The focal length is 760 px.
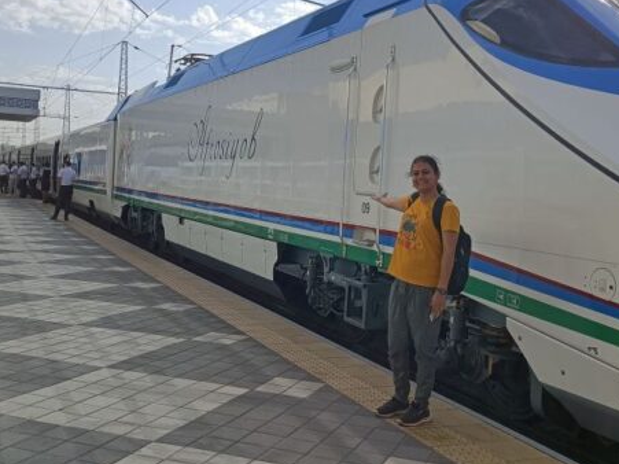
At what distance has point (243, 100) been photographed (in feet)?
29.5

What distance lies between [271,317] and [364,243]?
1.82 metres

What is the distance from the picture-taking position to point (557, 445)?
15.6 feet

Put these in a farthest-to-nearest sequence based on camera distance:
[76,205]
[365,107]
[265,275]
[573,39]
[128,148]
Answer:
1. [76,205]
2. [128,148]
3. [265,275]
4. [365,107]
5. [573,39]

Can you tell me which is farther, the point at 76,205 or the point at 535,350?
the point at 76,205

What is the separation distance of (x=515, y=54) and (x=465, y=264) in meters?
1.19

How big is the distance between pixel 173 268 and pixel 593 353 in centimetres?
802

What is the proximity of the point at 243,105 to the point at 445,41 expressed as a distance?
4594 mm

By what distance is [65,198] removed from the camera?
769 inches

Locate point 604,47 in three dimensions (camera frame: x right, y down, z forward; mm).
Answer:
(1472, -921, 3694)

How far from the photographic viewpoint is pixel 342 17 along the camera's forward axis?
6.52m

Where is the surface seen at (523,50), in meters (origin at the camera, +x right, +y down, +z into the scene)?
(1.17, -1.00, 4.07)

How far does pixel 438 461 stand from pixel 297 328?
3.17 meters

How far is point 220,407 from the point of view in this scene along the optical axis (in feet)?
15.0

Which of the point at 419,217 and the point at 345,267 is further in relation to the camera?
the point at 345,267

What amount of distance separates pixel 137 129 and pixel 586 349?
12.8m

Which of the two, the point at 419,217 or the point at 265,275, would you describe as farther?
the point at 265,275

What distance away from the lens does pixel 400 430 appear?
4.23m

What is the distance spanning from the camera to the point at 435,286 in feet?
13.7

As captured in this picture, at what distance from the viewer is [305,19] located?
24.6ft

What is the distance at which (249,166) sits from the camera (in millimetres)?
8607

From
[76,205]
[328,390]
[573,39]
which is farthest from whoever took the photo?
[76,205]

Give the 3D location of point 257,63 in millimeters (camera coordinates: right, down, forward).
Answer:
(-594, -1922, 8563)
